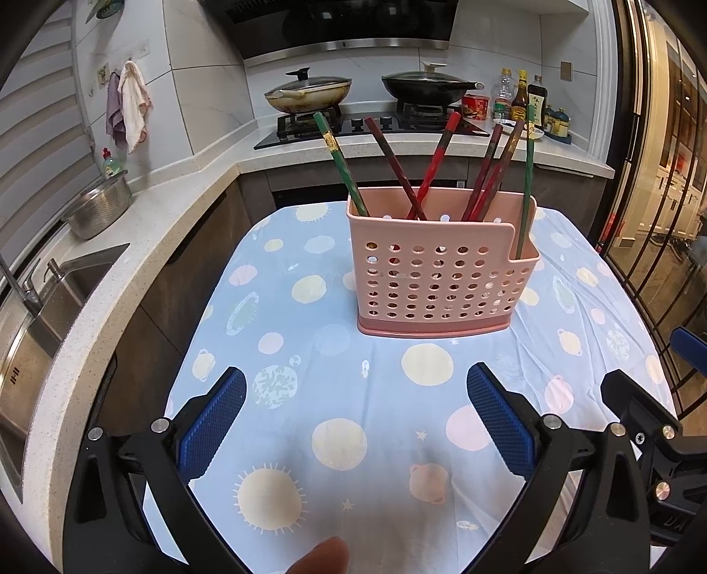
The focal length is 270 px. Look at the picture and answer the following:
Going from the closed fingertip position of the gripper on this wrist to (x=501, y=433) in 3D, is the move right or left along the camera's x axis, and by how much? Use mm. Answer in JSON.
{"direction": "right", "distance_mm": 52}

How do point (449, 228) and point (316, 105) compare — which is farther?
point (316, 105)

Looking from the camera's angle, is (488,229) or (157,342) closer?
(488,229)

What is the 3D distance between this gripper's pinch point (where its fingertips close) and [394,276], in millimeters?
123

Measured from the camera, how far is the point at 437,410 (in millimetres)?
230

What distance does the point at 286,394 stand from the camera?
25.4cm

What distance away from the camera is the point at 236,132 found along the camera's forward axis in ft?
2.936

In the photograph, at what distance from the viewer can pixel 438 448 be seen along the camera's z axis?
20.3cm

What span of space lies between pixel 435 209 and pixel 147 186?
956 mm

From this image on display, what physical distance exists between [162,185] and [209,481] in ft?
2.812

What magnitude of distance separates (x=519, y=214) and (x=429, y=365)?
18.6 cm

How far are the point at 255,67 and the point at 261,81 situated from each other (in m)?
0.082

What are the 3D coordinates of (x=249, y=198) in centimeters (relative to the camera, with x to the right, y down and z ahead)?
(-32.8, -27.5, 77.7)

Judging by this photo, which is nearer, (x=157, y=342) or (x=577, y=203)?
(x=157, y=342)

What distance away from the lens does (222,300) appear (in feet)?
1.171

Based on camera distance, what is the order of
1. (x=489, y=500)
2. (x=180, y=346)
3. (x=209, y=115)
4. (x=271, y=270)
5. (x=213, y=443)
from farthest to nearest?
(x=209, y=115) → (x=180, y=346) → (x=271, y=270) → (x=489, y=500) → (x=213, y=443)

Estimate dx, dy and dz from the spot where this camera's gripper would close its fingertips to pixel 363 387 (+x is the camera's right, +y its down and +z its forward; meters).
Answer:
(0.009, 0.064, 0.125)

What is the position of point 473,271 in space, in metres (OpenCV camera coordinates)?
(0.107, -0.013, 0.226)

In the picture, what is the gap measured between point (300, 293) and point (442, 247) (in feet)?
0.667

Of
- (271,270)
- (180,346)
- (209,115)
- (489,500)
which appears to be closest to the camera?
(489,500)

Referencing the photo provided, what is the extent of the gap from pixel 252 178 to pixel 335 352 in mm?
654

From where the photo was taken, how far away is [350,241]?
0.426 m

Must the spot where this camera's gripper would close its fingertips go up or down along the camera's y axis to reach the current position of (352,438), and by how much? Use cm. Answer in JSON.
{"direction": "down", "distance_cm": 10.2}

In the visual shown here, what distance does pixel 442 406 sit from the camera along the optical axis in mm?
232

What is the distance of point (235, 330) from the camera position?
316 millimetres

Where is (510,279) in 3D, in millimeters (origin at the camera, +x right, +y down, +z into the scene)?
(153, -7, 234)

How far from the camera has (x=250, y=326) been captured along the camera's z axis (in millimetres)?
320
